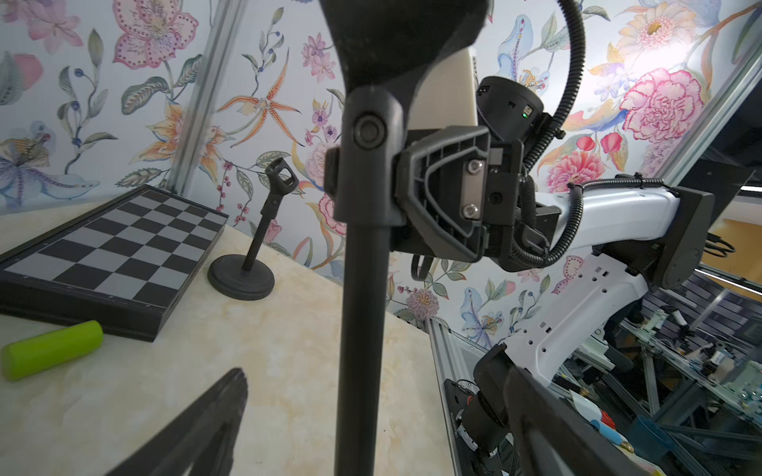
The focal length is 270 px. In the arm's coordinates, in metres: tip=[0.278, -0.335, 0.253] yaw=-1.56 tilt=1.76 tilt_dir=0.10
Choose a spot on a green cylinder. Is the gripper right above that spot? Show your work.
Green cylinder: at (62, 341)
Where the gripper would land: (377, 382)
Gap right in the picture: about -0.228 m
Gap up in the picture: about 0.141 m
Picture right, in the arm's axes = (cos(yaw), sin(yaw)) = (cos(-1.56), sin(-1.56)) = (0.011, -1.000)
Picture up, in the arm's axes = (-sin(yaw), cos(yaw)) = (1.000, 0.011)
Move = gap right * picture right + gap up * picture up = -0.228 * (0.011, -1.000) + 0.141 * (1.000, 0.011) = (0.138, 0.230) m
New position = tip + move = (0.278, -0.335) + (0.138, 0.230) = (0.416, -0.105) m
Distance to move = sqrt(0.138^2 + 0.230^2) = 0.268 m
Lined up (within 0.02 m)? 0.268 >= 0.02, so no
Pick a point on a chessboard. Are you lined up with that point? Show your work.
Chessboard: at (112, 268)
Where the gripper would land: (377, 382)
Gap right in the picture: about -0.272 m
Gap up in the picture: about 0.233 m
Picture right, in the arm's axes = (cos(yaw), sin(yaw)) = (cos(-1.56), sin(-1.56)) = (0.011, -1.000)
Picture up, in the arm's axes = (-sin(yaw), cos(yaw)) = (1.000, 0.011)
Move = gap right * picture right + gap up * picture up = -0.272 * (0.011, -1.000) + 0.233 * (1.000, 0.011) = (0.230, 0.275) m
New position = tip + move = (0.278, -0.335) + (0.230, 0.275) = (0.508, -0.060) m
Distance to move = sqrt(0.230^2 + 0.275^2) = 0.359 m
Lined up (within 0.02 m)? 0.359 >= 0.02, so no
